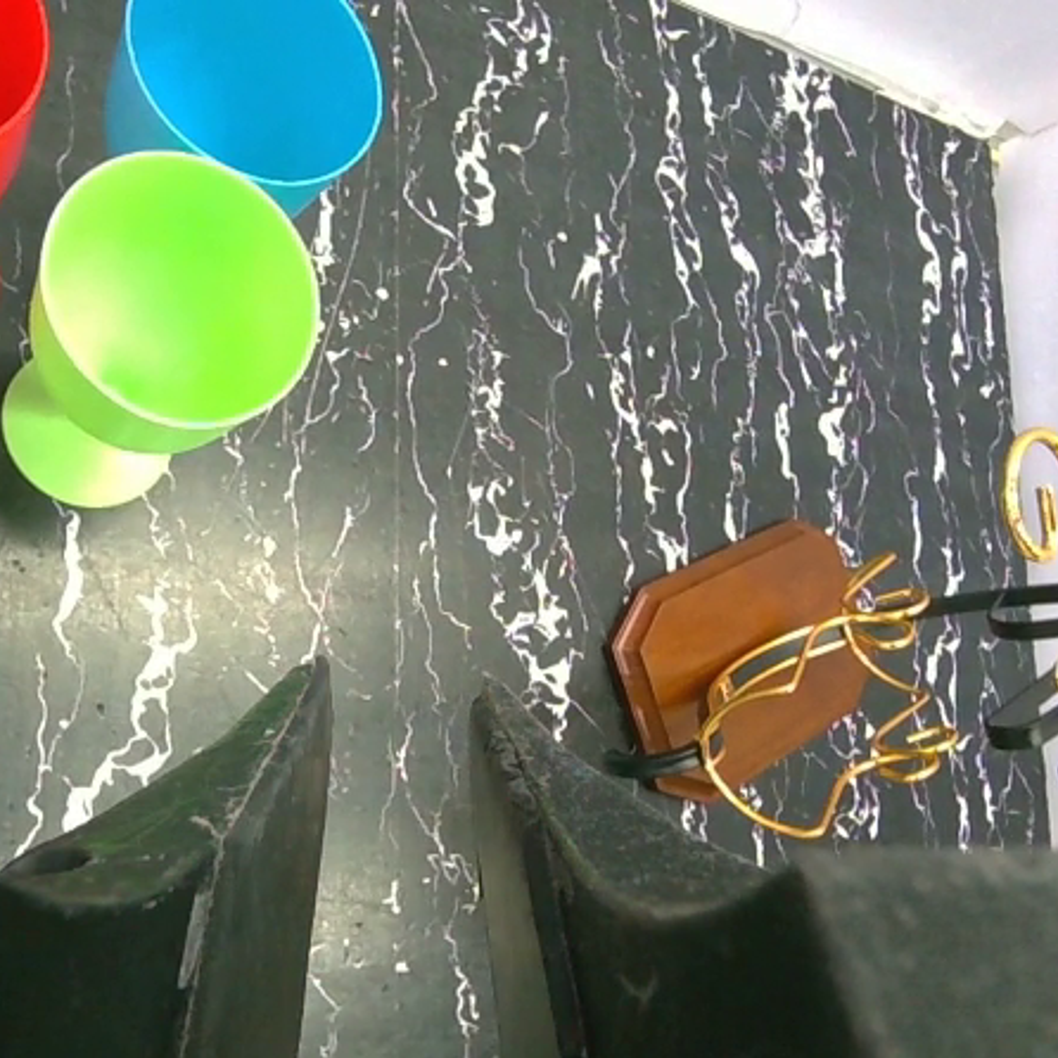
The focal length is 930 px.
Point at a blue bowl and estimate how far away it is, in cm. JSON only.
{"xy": [264, 88], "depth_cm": 34.0}
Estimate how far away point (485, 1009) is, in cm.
47.9
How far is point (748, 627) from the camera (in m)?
0.574
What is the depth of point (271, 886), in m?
0.091
